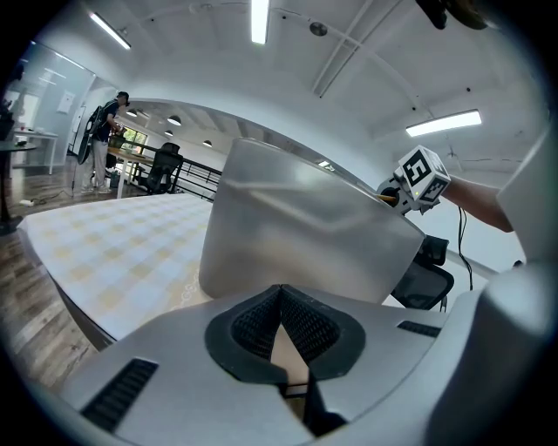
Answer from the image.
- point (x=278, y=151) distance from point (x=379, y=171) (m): 4.46
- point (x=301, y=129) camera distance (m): 2.74
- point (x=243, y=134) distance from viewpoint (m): 5.42
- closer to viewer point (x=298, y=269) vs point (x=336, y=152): point (x=298, y=269)
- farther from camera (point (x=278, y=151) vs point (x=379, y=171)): point (x=379, y=171)
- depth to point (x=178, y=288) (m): 0.19
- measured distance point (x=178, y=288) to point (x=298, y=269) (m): 0.22
